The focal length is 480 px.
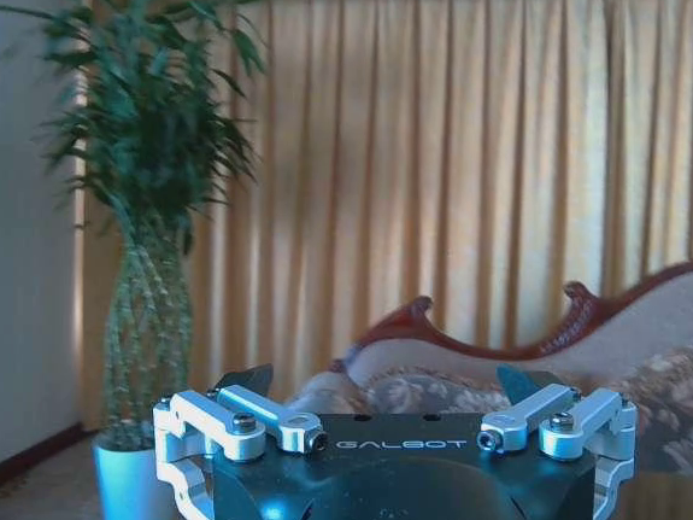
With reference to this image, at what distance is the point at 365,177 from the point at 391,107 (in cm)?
36.0

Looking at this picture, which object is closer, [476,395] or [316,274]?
[476,395]

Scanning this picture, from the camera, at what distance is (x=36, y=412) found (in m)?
2.292

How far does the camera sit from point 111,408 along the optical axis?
164.8 cm

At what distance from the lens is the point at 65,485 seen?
6.837ft

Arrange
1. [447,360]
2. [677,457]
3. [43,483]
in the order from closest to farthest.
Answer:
[677,457], [447,360], [43,483]

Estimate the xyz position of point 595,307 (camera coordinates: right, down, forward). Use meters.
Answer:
(0.915, 0.173, 1.701)

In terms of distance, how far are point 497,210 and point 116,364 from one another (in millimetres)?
1741

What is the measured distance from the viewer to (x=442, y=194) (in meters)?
2.282

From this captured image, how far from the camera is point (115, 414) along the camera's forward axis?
176.3 cm

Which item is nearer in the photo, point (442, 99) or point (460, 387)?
point (460, 387)

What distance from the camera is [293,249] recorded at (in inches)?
94.61

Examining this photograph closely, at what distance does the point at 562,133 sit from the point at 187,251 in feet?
5.807

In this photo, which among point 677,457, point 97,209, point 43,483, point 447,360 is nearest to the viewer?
point 677,457

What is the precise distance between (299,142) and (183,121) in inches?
30.55

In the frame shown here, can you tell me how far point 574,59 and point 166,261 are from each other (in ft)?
6.556

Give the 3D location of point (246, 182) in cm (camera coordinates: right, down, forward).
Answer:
(-50.3, -38.9, 241.5)

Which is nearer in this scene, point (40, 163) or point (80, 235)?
point (40, 163)

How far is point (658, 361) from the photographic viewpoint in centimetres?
146.7

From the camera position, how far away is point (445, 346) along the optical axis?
5.716 feet

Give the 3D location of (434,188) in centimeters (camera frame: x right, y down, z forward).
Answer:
(42.7, -34.4, 228.6)

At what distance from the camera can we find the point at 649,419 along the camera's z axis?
136.7cm

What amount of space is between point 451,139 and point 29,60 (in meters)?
1.964
